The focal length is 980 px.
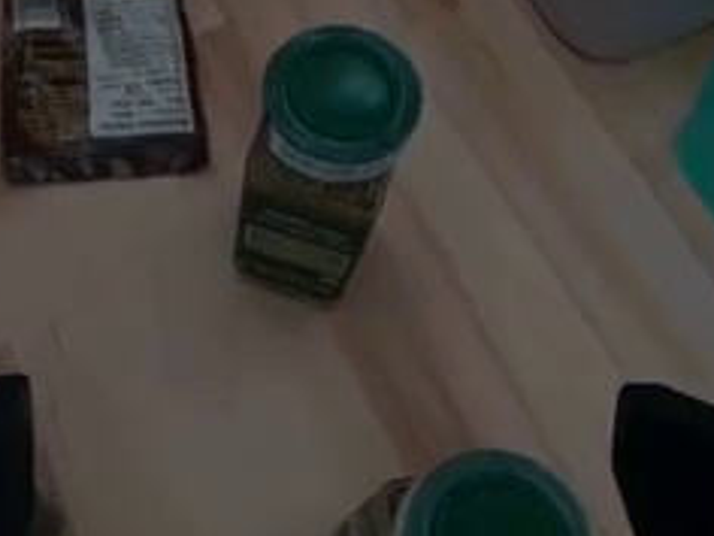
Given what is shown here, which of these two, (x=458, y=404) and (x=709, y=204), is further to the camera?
(x=709, y=204)

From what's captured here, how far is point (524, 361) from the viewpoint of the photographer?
1.210 feet

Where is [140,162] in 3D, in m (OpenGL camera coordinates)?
(-0.083, 0.040, -0.368)

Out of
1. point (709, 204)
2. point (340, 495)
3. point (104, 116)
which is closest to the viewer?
point (340, 495)

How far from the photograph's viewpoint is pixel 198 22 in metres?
0.40

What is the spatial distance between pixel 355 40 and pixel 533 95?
154 mm

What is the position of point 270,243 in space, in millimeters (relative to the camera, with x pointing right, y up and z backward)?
(-29, 8, -325)

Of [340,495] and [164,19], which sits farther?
[164,19]

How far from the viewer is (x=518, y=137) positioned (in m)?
0.41

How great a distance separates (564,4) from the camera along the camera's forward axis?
410mm

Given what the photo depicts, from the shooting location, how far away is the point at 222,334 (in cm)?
35.1

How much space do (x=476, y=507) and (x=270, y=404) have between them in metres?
0.12

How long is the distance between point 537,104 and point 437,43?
48 millimetres

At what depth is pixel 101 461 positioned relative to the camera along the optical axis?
326mm

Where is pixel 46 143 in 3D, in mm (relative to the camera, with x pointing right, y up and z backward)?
(-119, 47, -365)

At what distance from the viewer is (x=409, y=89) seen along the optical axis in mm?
276

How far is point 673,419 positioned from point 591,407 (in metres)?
0.28

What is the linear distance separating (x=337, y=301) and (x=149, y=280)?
0.07 metres

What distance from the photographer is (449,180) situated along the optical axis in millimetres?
392

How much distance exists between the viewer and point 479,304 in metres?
0.37

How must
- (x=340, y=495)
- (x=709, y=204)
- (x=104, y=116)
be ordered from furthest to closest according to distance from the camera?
(x=709, y=204)
(x=104, y=116)
(x=340, y=495)

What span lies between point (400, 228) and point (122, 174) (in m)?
0.11
